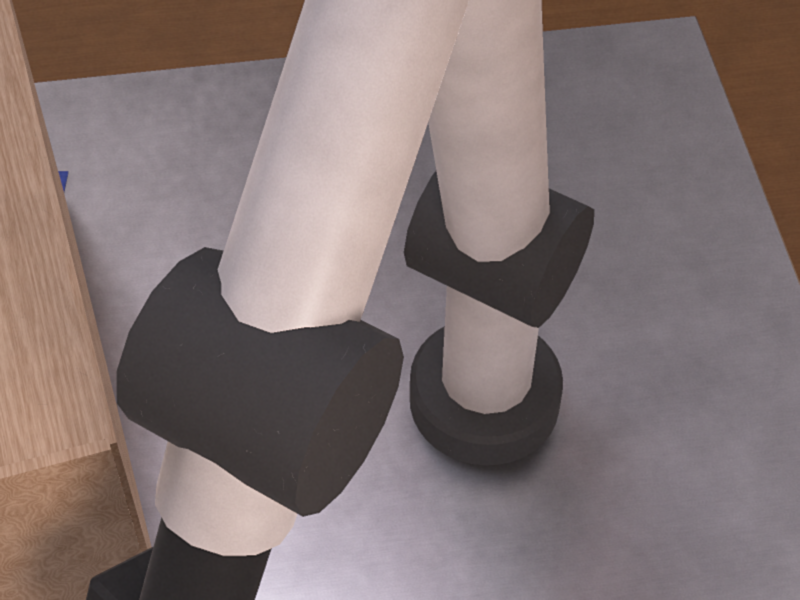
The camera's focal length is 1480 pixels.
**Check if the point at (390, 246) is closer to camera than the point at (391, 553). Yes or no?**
no

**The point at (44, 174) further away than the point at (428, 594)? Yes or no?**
no

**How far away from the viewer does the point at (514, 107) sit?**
Close to 71.6 centimeters.

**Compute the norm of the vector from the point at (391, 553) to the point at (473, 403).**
approx 11.3 centimeters

